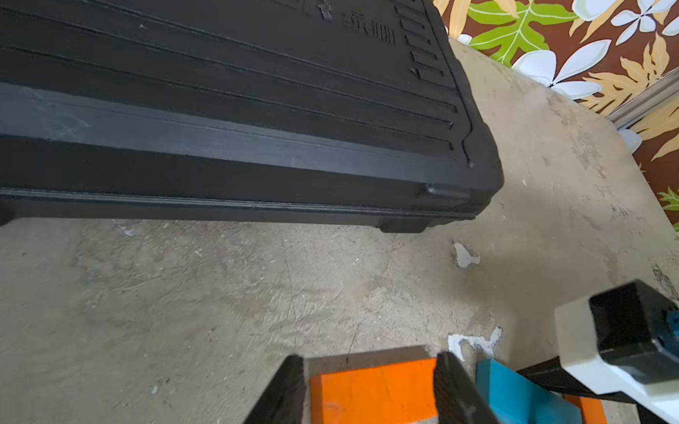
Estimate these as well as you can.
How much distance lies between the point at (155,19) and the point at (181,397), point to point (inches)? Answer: ~6.4 inches.
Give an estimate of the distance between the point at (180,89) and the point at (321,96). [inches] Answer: ~2.7 inches.
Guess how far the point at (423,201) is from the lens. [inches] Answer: ~8.8 inches.
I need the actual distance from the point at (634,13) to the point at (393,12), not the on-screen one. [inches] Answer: ~20.7 inches.
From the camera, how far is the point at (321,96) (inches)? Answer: ~7.5 inches.
